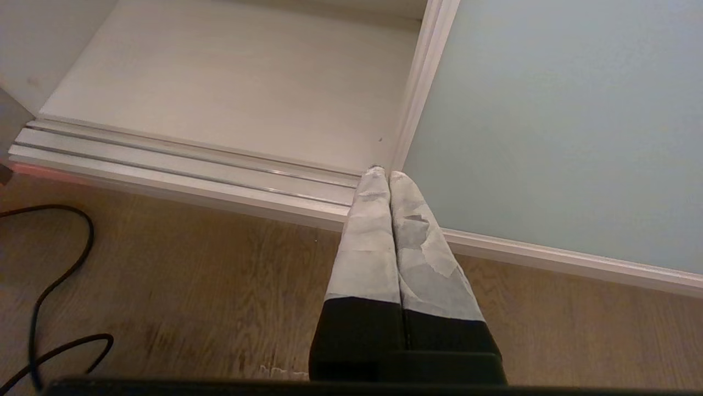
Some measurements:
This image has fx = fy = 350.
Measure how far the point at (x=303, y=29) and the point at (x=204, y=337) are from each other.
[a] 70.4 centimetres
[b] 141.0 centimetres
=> a
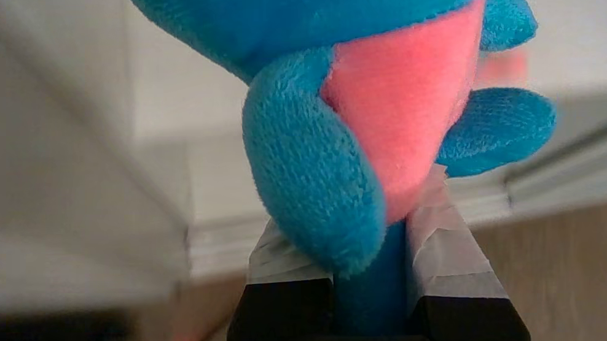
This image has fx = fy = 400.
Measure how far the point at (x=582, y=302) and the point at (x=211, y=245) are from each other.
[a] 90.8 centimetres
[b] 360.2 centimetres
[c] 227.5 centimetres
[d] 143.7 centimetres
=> a
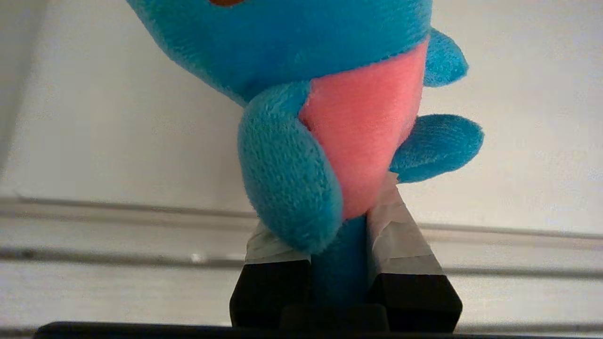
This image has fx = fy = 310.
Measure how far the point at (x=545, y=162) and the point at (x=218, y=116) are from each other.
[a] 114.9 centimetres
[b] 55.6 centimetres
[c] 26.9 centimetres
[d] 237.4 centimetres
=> c
